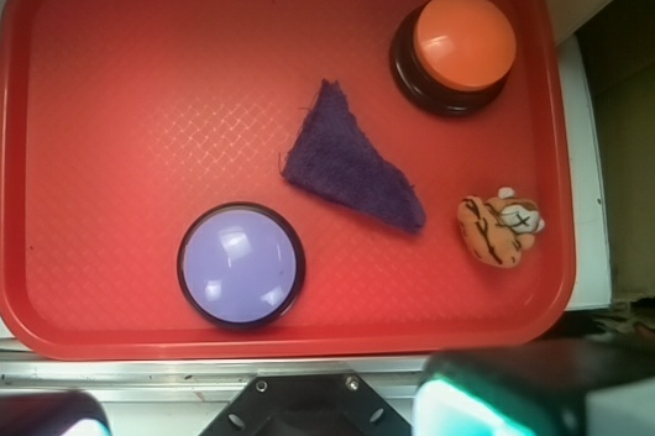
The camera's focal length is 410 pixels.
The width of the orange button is 71 mm.
